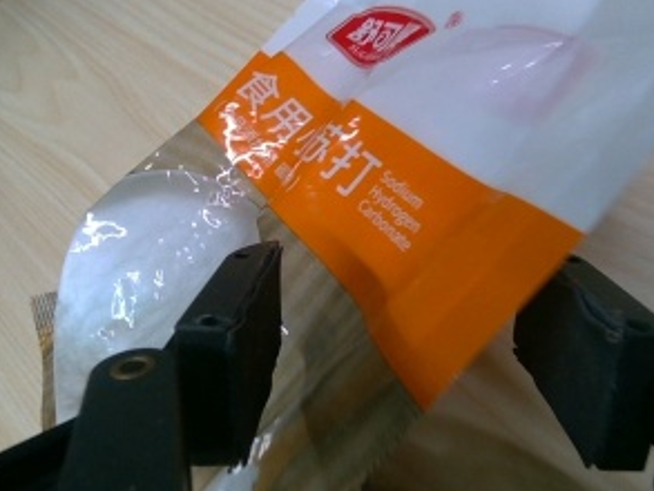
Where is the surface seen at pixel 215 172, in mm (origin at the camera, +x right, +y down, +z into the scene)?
(-34, -22, 149)

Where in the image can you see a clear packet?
[148,251]

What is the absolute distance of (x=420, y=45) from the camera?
0.129m

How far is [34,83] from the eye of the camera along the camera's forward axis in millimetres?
250

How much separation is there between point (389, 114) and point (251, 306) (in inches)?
2.59

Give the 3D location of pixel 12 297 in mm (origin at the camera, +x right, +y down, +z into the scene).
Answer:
(-132, 22, 209)

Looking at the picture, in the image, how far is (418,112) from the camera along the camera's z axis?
0.377 feet

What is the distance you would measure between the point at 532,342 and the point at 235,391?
55 mm

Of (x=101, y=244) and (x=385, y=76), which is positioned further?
(x=101, y=244)

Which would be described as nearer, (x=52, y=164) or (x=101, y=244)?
(x=101, y=244)

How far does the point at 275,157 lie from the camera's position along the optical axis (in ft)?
0.484

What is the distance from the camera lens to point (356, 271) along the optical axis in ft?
0.349

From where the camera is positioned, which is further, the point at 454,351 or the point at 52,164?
the point at 52,164

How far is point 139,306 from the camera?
0.403 ft

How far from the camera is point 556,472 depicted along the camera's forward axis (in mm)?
119

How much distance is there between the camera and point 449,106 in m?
0.111

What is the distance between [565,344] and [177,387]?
0.198ft

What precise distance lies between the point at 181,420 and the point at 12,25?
0.302 meters
